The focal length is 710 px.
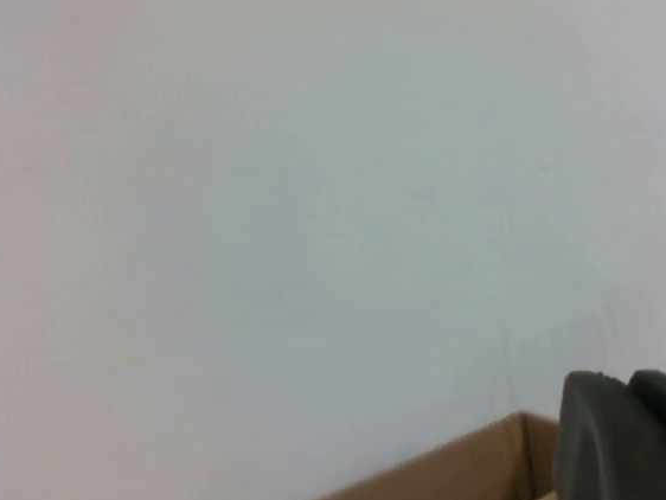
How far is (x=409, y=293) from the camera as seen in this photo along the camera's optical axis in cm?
51.1

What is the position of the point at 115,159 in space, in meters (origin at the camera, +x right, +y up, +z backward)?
(-0.134, 0.056, -0.448)

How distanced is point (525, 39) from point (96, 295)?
1.165ft

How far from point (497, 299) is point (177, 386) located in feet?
0.789

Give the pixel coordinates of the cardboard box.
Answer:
[440, 499]

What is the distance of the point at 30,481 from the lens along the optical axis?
0.440 metres

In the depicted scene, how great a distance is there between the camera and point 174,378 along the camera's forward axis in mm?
461

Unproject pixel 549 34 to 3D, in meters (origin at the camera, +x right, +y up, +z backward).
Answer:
(0.162, 0.161, -0.544)

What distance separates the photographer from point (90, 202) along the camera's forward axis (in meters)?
0.444

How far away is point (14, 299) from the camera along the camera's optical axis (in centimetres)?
43.4

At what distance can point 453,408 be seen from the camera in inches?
20.67

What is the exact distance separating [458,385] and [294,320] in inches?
5.36

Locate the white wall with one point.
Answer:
(263, 215)

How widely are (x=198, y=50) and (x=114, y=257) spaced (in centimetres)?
14.2

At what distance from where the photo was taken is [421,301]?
1.686ft

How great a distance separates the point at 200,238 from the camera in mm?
464

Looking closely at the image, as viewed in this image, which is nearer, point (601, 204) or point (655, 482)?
point (655, 482)

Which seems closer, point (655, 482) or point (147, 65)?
point (655, 482)
